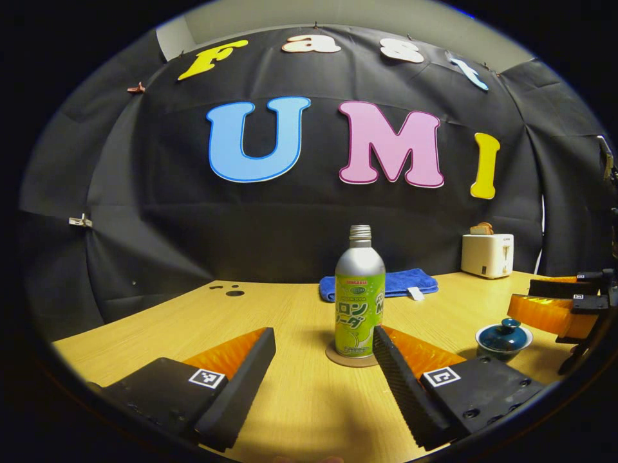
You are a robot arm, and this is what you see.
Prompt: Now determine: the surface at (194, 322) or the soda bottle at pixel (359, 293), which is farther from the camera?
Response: The surface at (194, 322).

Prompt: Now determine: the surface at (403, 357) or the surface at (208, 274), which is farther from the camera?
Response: The surface at (208, 274).

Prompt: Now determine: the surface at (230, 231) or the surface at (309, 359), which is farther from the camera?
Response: The surface at (230, 231).

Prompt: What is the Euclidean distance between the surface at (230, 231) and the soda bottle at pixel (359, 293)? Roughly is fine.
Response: 0.43 meters.

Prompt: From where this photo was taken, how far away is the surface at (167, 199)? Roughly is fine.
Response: 0.49 meters.

